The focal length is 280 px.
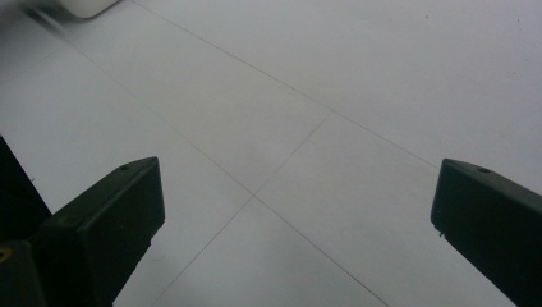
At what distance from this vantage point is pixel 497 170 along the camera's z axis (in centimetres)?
18.1

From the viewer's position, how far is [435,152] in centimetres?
19.3

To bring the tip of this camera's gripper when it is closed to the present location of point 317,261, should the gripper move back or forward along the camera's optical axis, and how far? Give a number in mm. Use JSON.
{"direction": "forward", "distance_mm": 57}

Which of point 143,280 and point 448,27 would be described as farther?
point 448,27

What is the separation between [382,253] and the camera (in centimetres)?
16.6

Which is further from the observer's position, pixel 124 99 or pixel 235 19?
pixel 235 19

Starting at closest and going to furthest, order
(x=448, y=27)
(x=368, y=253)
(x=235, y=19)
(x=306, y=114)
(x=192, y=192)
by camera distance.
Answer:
1. (x=368, y=253)
2. (x=192, y=192)
3. (x=306, y=114)
4. (x=448, y=27)
5. (x=235, y=19)

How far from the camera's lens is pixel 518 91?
0.208 metres

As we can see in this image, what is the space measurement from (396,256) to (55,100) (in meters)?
0.331

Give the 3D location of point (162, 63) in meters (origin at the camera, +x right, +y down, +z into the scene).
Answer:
(-0.109, -0.091, 0.282)

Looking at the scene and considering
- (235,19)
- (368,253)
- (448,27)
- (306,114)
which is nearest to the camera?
(368,253)

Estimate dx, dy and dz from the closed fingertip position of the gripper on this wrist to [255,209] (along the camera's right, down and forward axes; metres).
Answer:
(-0.019, 0.032, 0.079)

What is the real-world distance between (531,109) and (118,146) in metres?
0.321

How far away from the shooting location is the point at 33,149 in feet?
0.812

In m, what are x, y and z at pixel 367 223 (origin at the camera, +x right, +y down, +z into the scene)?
(0.062, 0.045, 0.176)

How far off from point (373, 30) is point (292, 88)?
0.104 m

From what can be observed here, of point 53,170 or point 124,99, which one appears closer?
point 53,170

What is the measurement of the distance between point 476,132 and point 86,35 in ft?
1.334

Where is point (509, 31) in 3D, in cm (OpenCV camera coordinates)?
(20.7, -10.5, 23.9)

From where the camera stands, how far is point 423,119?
0.208 meters

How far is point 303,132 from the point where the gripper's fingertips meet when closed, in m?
0.109

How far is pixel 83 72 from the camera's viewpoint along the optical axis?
0.292 m

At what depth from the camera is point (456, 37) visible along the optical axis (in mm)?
244

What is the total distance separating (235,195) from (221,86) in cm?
10.8

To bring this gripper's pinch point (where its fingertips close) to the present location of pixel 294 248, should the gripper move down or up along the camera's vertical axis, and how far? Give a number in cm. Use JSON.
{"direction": "down", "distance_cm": 5.4}

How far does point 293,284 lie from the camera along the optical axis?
0.165 metres

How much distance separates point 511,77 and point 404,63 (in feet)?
0.258
